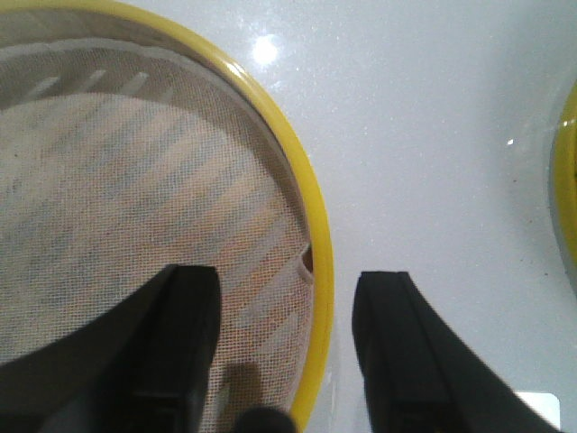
The image puts point [190, 100] at a depth of 7.9 in.
The z-distance from the camera to point [50, 30] is 7.5 in.
In camera coordinates, point [9, 237] has a depth of 7.9 in.
The camera sees point [518, 186] at a depth of 8.5 in.
